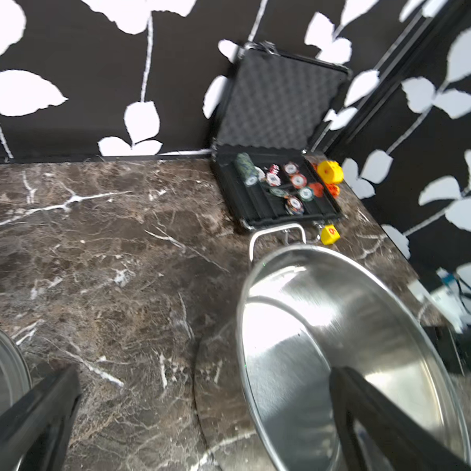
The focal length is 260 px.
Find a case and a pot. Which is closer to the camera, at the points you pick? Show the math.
Case: at (281, 90), depth ~ 56.7 cm
Pot: at (320, 316), depth ~ 42.9 cm
Comparison: 42.9 < 56.7
Closer to the camera: pot
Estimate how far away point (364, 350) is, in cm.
38.1
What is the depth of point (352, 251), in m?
0.62
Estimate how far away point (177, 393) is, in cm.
35.0
